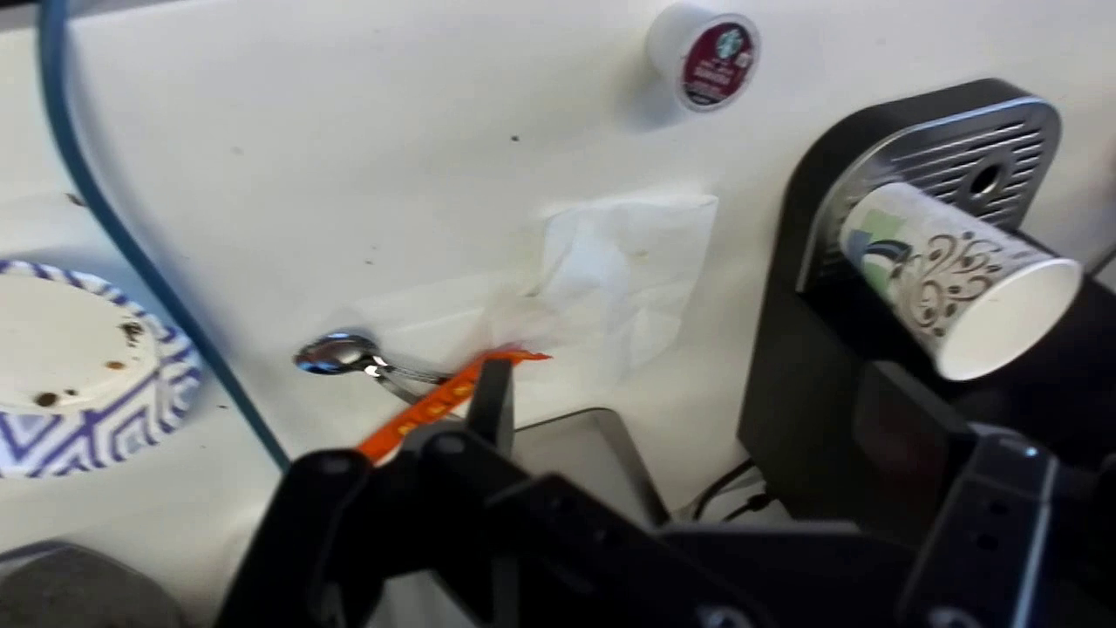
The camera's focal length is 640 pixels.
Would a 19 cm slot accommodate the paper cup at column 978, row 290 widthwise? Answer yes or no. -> Yes.
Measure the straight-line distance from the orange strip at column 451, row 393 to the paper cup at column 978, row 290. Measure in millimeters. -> 331 mm.
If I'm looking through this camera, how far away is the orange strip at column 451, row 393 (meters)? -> 0.457 m.
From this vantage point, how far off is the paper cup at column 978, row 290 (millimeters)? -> 345 mm.
